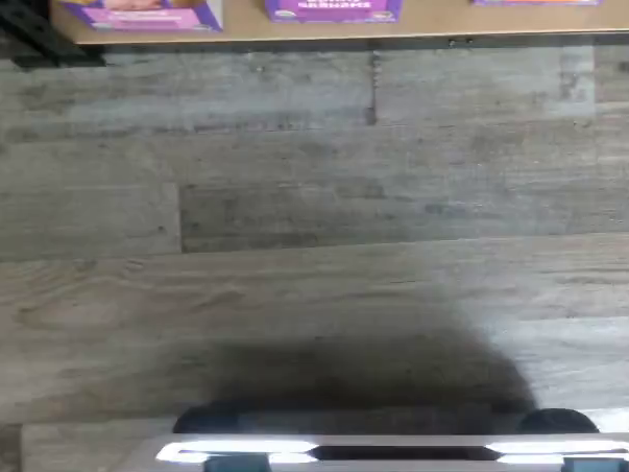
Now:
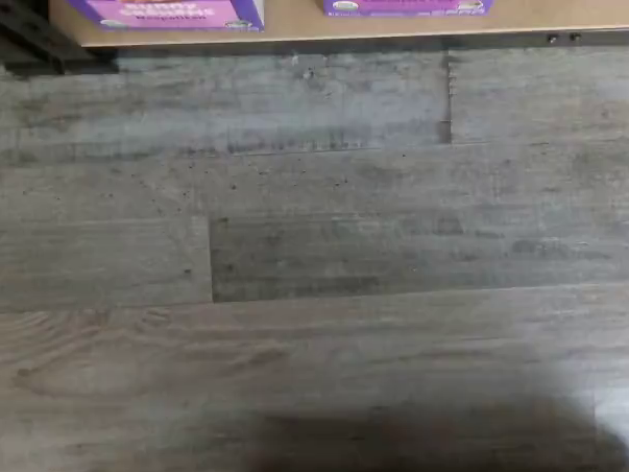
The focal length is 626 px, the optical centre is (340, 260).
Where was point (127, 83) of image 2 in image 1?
[112, 74]
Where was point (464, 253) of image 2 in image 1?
[386, 213]
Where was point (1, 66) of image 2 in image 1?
[9, 59]
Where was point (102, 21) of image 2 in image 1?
[93, 24]
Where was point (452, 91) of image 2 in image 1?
[376, 83]
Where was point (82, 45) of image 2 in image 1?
[76, 43]
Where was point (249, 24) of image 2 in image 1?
[210, 27]
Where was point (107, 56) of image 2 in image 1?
[96, 52]
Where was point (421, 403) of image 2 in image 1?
[351, 335]
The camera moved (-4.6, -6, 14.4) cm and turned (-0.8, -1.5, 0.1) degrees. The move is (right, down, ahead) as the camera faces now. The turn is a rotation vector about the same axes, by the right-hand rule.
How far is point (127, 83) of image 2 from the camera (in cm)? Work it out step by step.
In image 1: (112, 74)
Lens distortion: small
Without the rotation = (112, 74) rotated by (0.8, 1.5, -0.1) degrees = (129, 67)
Shift in y = 67 - 83 = -16 px
Pixels from centre = 67 - 260 = -193 px
Depth = (focal length * move down - pixels from centre * move ahead) / shift = (626 * (-6) - (-193) * 14.4) / (-16) = (-3756 - (-2779.2)) / (-16) = -976.8 / (-16) = 61.0 cm
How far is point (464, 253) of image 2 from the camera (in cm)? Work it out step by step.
In image 1: (386, 213)
Lens distortion: small
Without the rotation = (386, 213) rotated by (0.8, 1.5, -0.1) degrees = (402, 204)
Shift in x = 402 - 464 = -62 px
Pixels from centre = 402 - 340 = 62 px
Depth = (focal length * move right - pixels from centre * move ahead) / shift = (626 * (-4.6) - 62 * 14.4) / (-62) = (-2879.6 - 892.8) / (-62) = -3772.4 / (-62) = 60.8 cm
